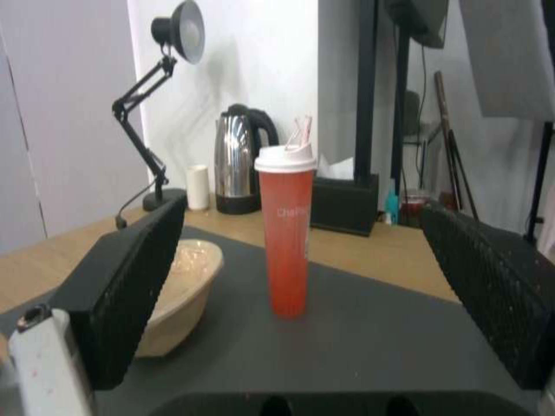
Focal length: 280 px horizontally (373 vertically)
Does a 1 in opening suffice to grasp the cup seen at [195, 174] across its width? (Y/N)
N

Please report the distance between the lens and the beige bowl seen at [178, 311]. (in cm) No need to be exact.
34 cm from the camera.

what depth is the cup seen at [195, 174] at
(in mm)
The cup seen at [195, 174] sits about 842 mm away.

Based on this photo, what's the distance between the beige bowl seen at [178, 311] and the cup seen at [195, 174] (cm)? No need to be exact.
That's roughly 54 cm.

